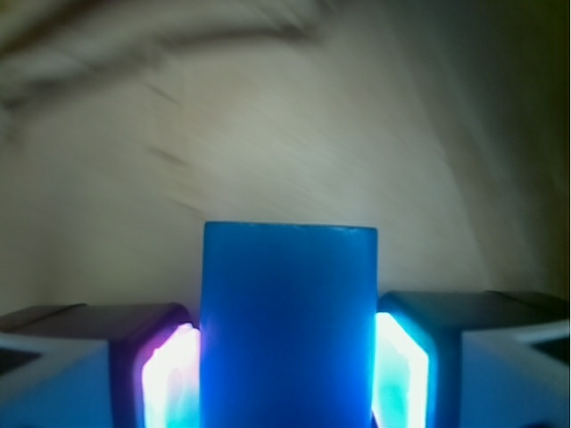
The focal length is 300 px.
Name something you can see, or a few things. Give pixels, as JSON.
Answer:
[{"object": "blue block", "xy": [287, 312]}]

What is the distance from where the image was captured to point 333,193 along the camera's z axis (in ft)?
0.256

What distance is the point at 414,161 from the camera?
7.7cm

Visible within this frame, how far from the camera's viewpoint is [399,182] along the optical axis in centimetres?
7.8

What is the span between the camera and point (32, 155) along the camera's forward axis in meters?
0.080

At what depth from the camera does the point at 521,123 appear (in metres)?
0.076

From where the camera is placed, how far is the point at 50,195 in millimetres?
80

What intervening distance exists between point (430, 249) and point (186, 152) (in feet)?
0.231

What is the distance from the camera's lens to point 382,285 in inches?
3.06

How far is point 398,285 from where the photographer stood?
77 mm

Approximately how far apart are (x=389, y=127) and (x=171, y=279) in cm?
7.1

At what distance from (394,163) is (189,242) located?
59mm

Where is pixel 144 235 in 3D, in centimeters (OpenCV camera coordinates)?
(-3.4, 0.5, 7.9)

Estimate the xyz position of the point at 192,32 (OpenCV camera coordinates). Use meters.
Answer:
(-0.022, -0.051, 0.078)

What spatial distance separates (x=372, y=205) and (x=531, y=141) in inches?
1.96
